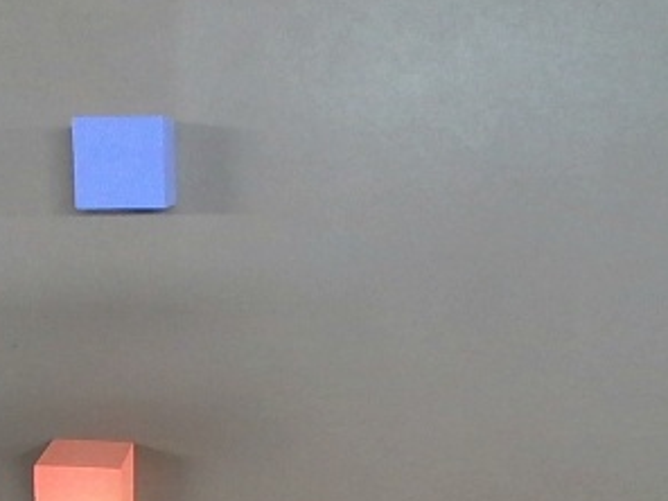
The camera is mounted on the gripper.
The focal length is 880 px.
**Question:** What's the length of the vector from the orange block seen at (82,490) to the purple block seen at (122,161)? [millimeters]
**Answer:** Somewhere around 233 mm.

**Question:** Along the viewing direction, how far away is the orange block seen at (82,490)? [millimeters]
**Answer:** The depth is 620 mm.

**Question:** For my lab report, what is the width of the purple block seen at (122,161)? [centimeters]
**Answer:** Close to 6.7 cm.

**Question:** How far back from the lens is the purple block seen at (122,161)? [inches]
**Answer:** 22.4 in.

